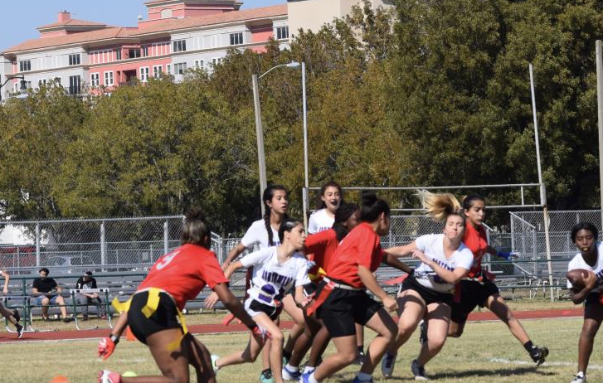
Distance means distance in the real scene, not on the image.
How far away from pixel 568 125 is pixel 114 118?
966 inches

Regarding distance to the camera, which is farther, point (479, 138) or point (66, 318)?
point (479, 138)

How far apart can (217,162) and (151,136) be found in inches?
122

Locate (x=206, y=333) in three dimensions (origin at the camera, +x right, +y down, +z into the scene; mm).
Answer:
(-1757, 2620, 30803)

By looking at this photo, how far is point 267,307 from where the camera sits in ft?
51.2

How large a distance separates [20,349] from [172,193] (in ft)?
148

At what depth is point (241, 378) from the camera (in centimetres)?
1775

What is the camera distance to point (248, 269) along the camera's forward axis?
54.8 ft

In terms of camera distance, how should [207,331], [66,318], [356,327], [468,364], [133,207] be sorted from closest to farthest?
1. [356,327]
2. [468,364]
3. [207,331]
4. [66,318]
5. [133,207]

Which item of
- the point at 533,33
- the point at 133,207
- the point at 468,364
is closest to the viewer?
the point at 468,364

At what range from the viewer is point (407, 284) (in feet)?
53.3

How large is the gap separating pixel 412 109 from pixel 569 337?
32.4m

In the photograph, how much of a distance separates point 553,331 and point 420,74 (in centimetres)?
3013

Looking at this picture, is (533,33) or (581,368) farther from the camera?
(533,33)

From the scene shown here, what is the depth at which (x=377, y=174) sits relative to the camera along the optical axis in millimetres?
66099

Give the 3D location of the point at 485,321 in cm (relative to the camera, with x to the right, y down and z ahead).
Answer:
(371, 262, 3370)

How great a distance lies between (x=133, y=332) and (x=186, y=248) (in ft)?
2.33

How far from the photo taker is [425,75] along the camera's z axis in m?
56.8

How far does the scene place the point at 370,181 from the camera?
220 feet

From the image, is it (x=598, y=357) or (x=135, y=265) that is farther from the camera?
(x=135, y=265)

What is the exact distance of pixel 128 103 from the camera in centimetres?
7393

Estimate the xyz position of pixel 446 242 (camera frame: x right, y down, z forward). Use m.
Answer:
(1.37, 0.48, 15.78)

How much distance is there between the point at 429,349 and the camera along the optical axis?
16.4 meters
